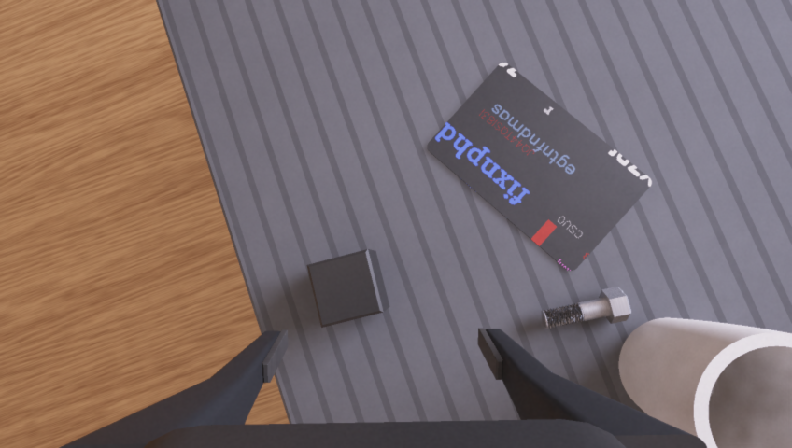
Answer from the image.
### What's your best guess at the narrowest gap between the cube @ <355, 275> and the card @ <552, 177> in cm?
5

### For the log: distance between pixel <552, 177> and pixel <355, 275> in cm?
10

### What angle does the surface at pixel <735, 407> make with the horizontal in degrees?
86

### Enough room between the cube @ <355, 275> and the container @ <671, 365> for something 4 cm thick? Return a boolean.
true

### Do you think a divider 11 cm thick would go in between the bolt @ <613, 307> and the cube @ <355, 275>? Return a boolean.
false

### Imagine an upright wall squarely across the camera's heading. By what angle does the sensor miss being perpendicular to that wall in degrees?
7

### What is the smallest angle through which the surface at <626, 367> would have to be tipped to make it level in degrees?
86

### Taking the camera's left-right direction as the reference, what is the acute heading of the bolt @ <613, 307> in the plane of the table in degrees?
12

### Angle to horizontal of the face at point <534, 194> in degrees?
0

